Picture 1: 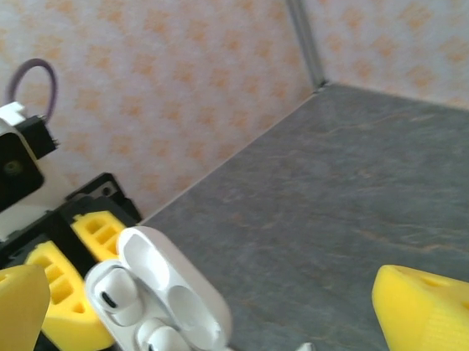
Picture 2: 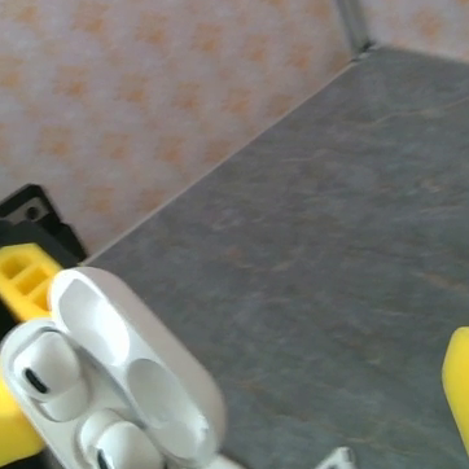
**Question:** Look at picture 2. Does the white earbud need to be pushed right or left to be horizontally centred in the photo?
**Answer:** right

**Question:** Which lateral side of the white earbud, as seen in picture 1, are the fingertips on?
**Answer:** right

